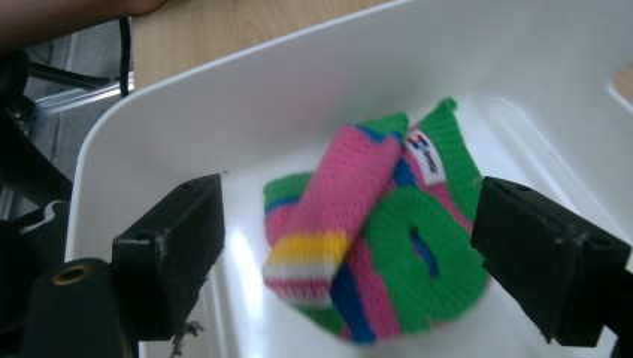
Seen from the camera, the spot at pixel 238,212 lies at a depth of 23.0 cm.
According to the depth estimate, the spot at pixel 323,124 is 22.6 cm from the camera.
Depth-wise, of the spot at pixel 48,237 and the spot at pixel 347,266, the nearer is the spot at pixel 347,266.
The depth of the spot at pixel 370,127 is 20.3 cm.
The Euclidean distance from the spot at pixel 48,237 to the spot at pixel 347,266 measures 30.0 cm.
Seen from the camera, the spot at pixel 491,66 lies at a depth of 22.2 cm.
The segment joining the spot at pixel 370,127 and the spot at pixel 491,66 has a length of 10.0 cm.
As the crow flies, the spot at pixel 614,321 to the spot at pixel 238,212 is 20.1 cm.
